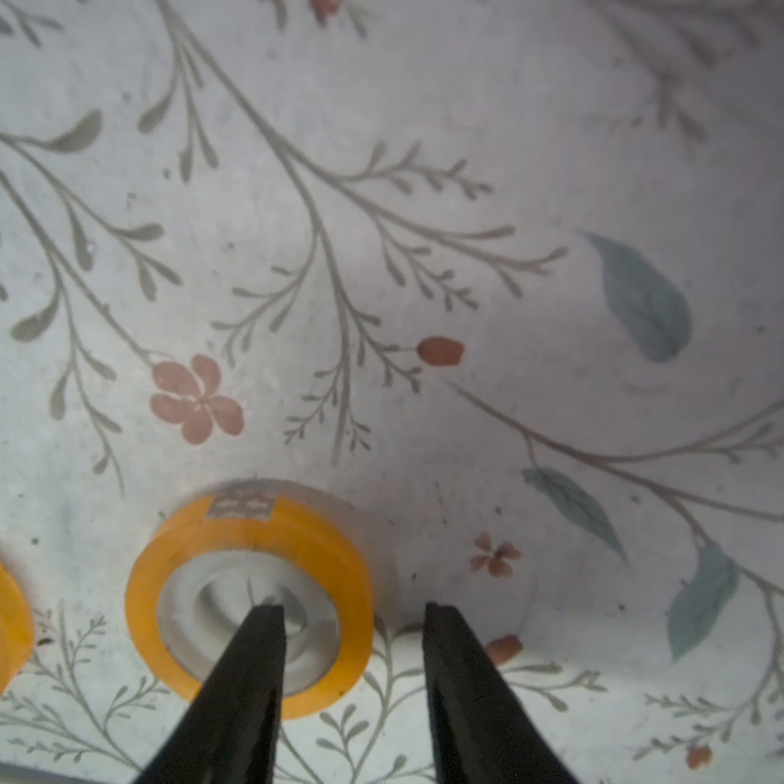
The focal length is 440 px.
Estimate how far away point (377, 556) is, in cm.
9.9
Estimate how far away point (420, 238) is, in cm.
7.7
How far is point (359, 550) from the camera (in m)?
0.099
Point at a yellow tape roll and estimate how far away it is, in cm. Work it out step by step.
Location: (242, 537)
Endpoints: (130, 577), (373, 623)
Size in the image = sqrt((373 - 130)^2 + (623 - 577)^2) = 247 px
Real size: about 5.4 cm
Depth = focal length * real size / size in the image = 440 * 5.4 / 247 = 9.6 cm
